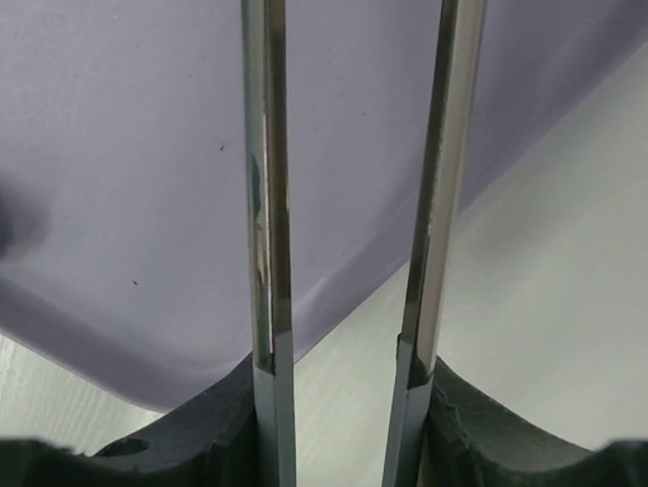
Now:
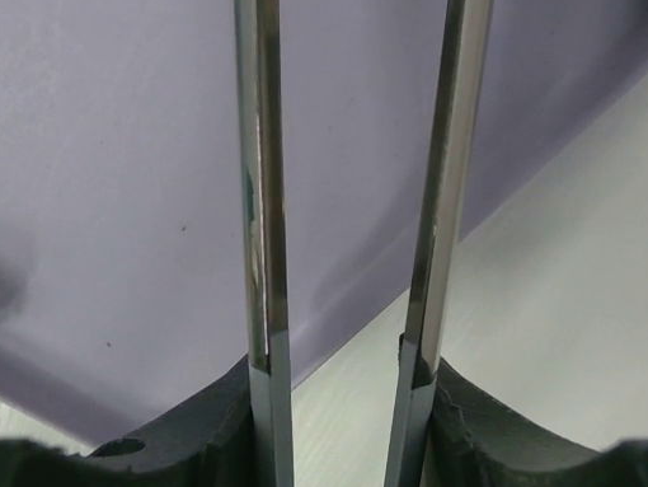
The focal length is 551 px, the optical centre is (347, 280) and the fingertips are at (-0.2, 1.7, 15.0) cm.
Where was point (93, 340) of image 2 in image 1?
[113, 279]
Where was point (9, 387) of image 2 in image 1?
[27, 328]
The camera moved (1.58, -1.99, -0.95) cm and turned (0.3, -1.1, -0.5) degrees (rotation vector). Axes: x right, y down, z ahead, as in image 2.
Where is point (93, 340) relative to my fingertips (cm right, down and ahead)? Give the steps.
In image 1: (113, 279)
Lens distortion: small
Corrected for the turn = (113, 279) rotated by (-0.3, 1.1, 0.5) degrees = (125, 280)
Shift in y = 280 - 340 = -60 px
Pixels from centre = 280 - 280 = 0 px
Depth = (focal length * move down - pixels from centre * move ahead) / shift = (551 * (-1.99) - 0 * (-0.95)) / (-60) = (-1096.49 - 0) / (-60) = -1096.49 / (-60) = 18.3 cm
Right of the camera = (x - centre x) * depth / focal length = (93 - 347) * 18.3 / 551 = -8.4 cm
Down from the camera = (y - centre y) * depth / focal length = (340 - 280) * 18.3 / 551 = 2.0 cm
From the fingertips = (right, down, depth) - fingertips = (-8.4, 2.0, 18.3) - (-0.2, 1.7, 15.0) = (-8.2, 0.3, 3.3) cm
Would closing now pinch that exact spot? no
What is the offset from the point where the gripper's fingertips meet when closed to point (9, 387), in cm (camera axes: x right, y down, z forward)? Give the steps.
In image 1: (27, 328)
Lens distortion: small
Corrected for the turn = (27, 328) rotated by (-0.3, 1.1, 0.5) degrees = (40, 328)
Shift in y = 328 - 387 = -59 px
Pixels from centre = 328 - 280 = 48 px
Depth = (focal length * move down - pixels from centre * move ahead) / shift = (551 * (-1.99) - 48 * (-0.95)) / (-59) = (-1096.49 - (-45.6)) / (-59) = -1050.89 / (-59) = 17.8 cm
Right of the camera = (x - centre x) * depth / focal length = (9 - 347) * 17.8 / 551 = -10.9 cm
Down from the camera = (y - centre y) * depth / focal length = (387 - 280) * 17.8 / 551 = 3.5 cm
From the fingertips = (right, down, depth) - fingertips = (-10.9, 3.5, 17.8) - (-0.2, 1.7, 15.0) = (-10.7, 1.8, 2.8) cm
Would closing now pinch that exact spot? no
